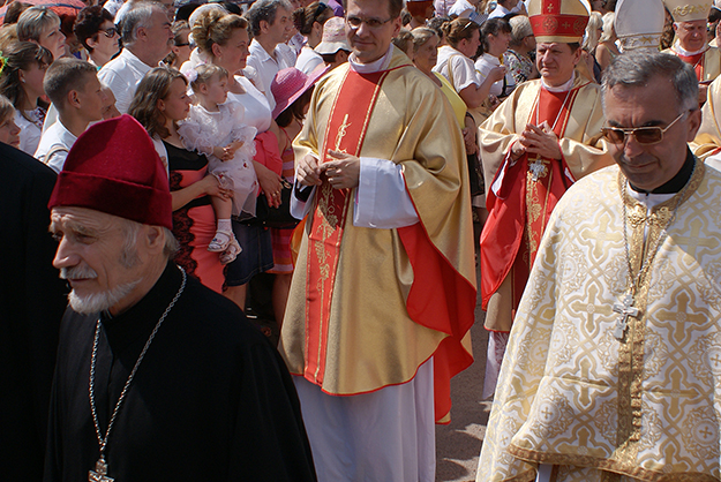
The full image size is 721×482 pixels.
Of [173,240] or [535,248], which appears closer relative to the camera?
[173,240]

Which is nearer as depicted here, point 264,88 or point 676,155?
point 676,155

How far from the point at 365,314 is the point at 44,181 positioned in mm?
1554

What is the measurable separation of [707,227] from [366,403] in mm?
2125

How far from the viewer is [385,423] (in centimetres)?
410

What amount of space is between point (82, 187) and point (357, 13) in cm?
212

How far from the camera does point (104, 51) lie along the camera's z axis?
6.48 metres

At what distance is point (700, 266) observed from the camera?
2.31 meters

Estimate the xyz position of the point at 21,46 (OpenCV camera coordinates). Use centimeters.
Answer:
(-182, -105, 497)

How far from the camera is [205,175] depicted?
461cm

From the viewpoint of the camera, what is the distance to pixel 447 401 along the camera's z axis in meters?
4.41

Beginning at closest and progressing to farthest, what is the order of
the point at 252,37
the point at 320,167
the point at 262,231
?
the point at 320,167, the point at 262,231, the point at 252,37

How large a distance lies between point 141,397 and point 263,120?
11.4 feet

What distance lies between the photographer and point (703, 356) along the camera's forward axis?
231cm

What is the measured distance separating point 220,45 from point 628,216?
3530 millimetres

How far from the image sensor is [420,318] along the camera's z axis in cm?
404

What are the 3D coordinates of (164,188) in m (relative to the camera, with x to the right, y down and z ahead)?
(-0.48, -0.13, 2.26)

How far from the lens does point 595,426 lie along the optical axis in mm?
2416

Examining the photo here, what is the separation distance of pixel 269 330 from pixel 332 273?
2341mm

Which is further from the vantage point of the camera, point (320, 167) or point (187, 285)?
point (320, 167)

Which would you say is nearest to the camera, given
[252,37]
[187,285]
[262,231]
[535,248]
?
[187,285]

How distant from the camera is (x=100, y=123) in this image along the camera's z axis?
221 cm

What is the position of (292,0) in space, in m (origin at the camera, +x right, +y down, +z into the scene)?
(-0.81, -2.87, 10.90)
